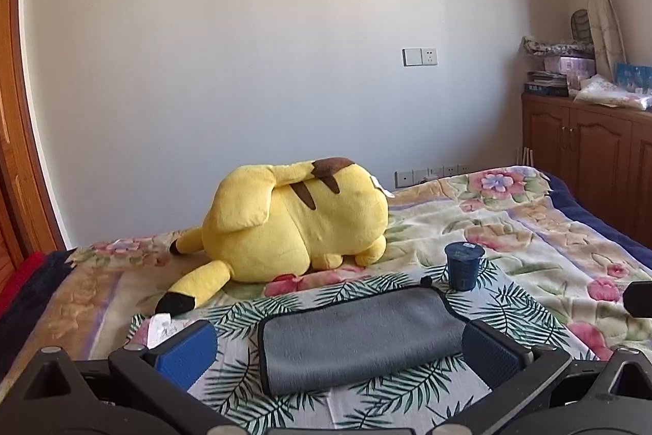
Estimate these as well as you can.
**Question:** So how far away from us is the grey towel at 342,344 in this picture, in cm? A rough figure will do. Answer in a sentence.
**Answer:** The distance from the camera to the grey towel at 342,344 is 51 cm.

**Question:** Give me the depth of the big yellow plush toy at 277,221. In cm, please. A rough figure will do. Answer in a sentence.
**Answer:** The big yellow plush toy at 277,221 is at a depth of 72 cm.

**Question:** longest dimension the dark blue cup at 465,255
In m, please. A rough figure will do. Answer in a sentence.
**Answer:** Based on the photo, the length of the dark blue cup at 465,255 is estimated at 0.08 m.

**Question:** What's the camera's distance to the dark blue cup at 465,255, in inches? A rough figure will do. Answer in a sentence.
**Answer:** The depth of the dark blue cup at 465,255 is 24 in.

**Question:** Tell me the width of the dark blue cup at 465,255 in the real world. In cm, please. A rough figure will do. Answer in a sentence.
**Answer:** From the image, the width of the dark blue cup at 465,255 is estimated at 5 cm.

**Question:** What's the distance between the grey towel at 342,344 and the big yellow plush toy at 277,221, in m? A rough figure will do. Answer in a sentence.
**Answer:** The distance from the grey towel at 342,344 to the big yellow plush toy at 277,221 is 0.30 m.

